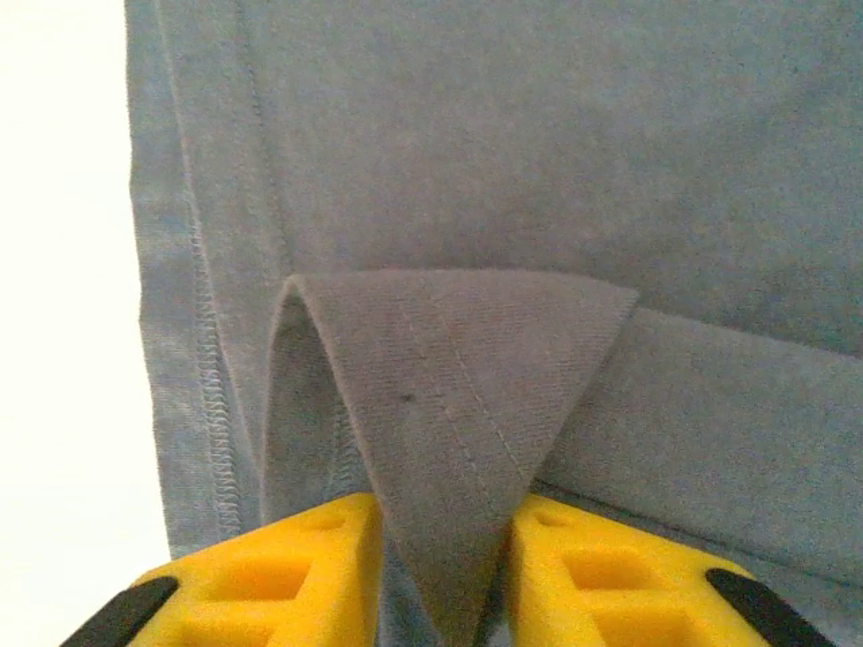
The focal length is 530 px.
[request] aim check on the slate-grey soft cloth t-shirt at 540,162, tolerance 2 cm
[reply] nope
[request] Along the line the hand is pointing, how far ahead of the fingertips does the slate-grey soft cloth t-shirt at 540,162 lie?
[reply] About 5.6 cm along the axis.
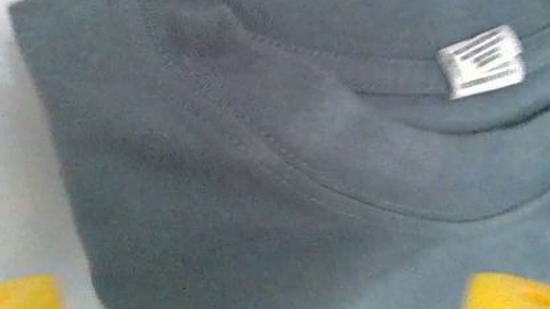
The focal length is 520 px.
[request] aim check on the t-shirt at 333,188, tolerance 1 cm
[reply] nope
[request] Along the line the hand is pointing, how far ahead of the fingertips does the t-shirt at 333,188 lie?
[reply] About 4.9 cm along the axis.
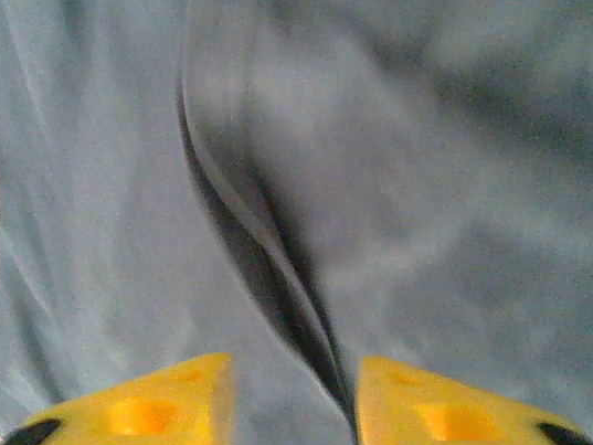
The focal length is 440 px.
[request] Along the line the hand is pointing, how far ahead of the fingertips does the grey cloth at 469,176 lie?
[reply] About 5.0 cm along the axis.
